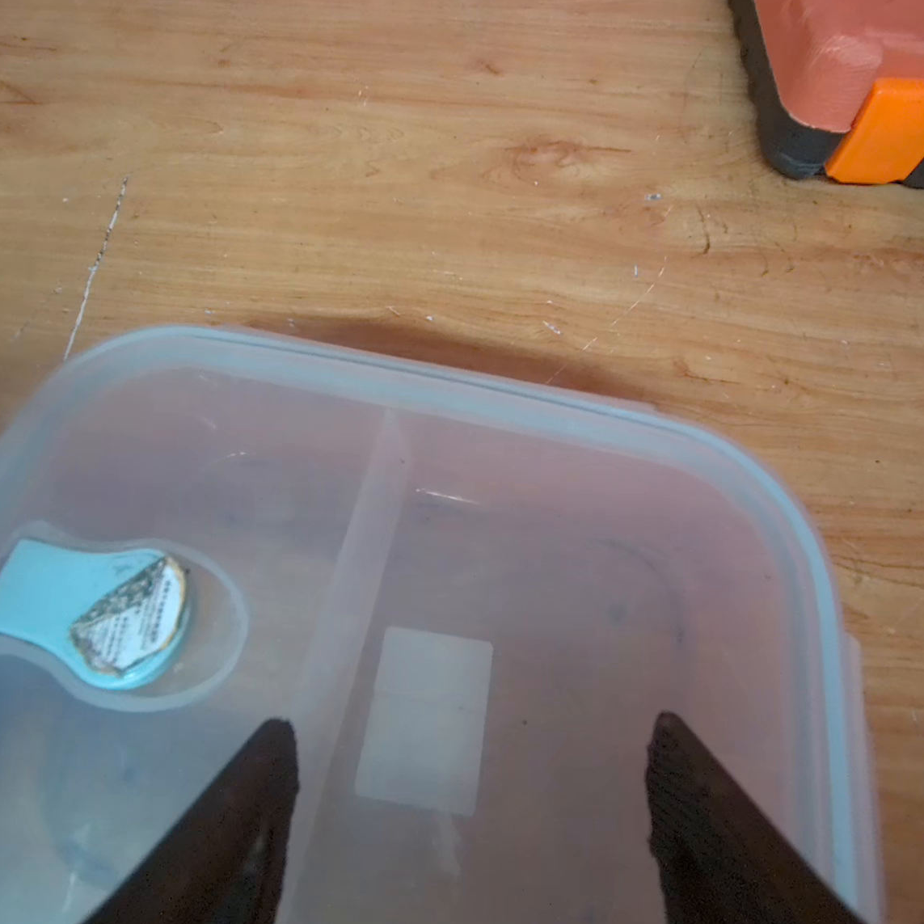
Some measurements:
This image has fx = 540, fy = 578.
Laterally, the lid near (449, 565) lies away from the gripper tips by 0.4 inches left.
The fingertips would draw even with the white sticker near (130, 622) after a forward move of 2.5 inches.
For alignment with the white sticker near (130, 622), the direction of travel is left.
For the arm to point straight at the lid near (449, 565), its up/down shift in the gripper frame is 1.2 inches down.
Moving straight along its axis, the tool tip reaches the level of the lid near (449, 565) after 3.4 inches.
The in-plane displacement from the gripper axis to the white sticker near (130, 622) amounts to 4.2 inches left and 1.4 inches down.
